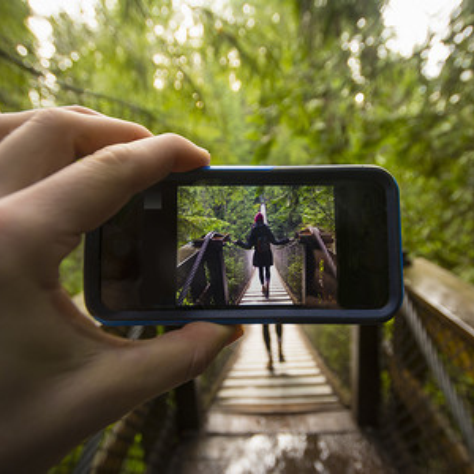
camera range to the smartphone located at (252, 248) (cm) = 13.6
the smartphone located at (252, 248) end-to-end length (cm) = 13.0
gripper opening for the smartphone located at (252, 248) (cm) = 6.4
